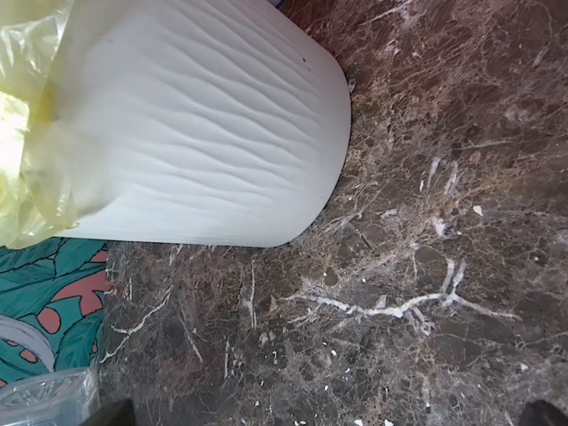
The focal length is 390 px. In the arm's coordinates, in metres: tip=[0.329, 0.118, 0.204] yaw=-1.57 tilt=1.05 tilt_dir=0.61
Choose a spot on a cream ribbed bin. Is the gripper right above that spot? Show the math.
Cream ribbed bin: at (195, 114)
Going straight down, the gripper lands at: (551, 373)
Gap right in the picture ≈ -0.138 m
Gap up in the picture ≈ 0.148 m
Picture right, in the arm's axes = (cos(yaw), sin(yaw)) = (cos(-1.57), sin(-1.57)) = (0.001, -1.000)
Picture up, in the arm's axes = (-sin(yaw), cos(yaw)) = (1.000, 0.001)
Move = gap right * picture right + gap up * picture up = -0.138 * (0.001, -1.000) + 0.148 * (1.000, 0.001) = (0.148, 0.138) m
Goal = tip + move = (0.329, 0.118) + (0.148, 0.138) = (0.477, 0.256) m
Distance to move = sqrt(0.148^2 + 0.138^2) = 0.202 m
Lined up (within 0.02 m)? 0.202 >= 0.02, so no
